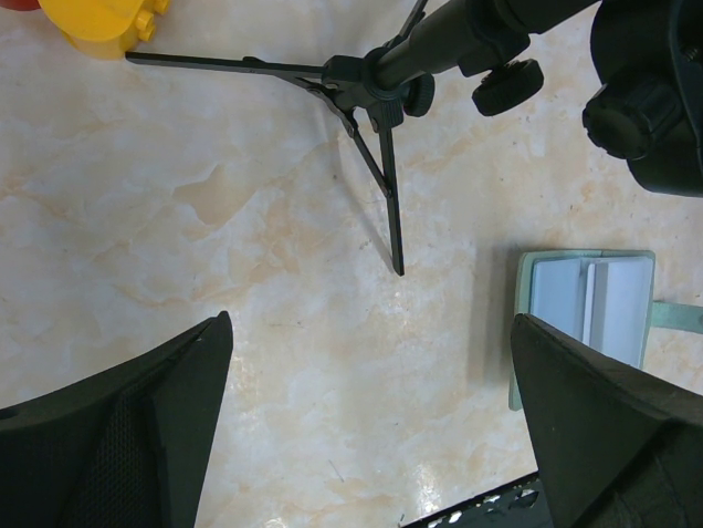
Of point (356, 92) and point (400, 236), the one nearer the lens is point (356, 92).
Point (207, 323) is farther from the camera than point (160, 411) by 32 mm.
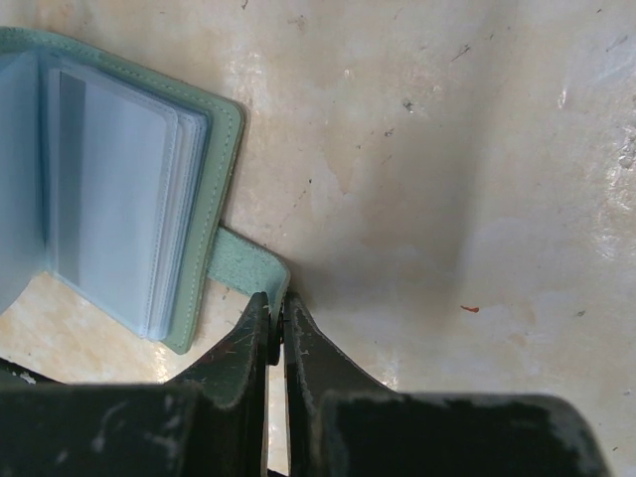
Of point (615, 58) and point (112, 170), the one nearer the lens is point (615, 58).
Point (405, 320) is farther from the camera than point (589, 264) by 24 mm.
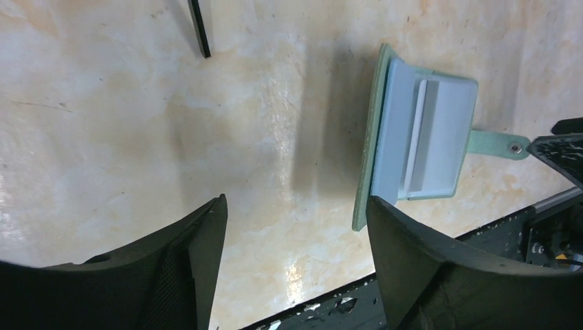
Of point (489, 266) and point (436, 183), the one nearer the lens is point (489, 266).
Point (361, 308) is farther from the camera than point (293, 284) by 36 mm.
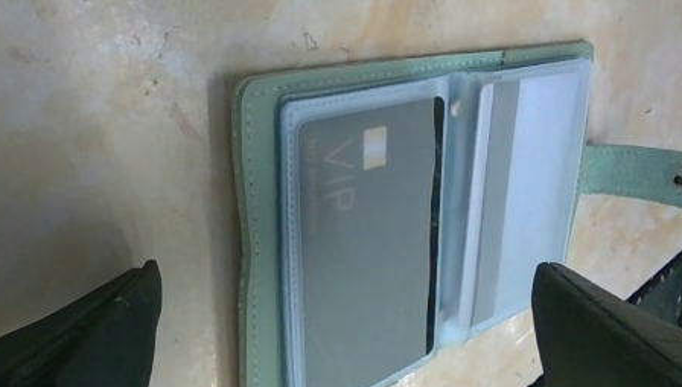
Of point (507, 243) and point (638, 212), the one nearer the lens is point (507, 243).
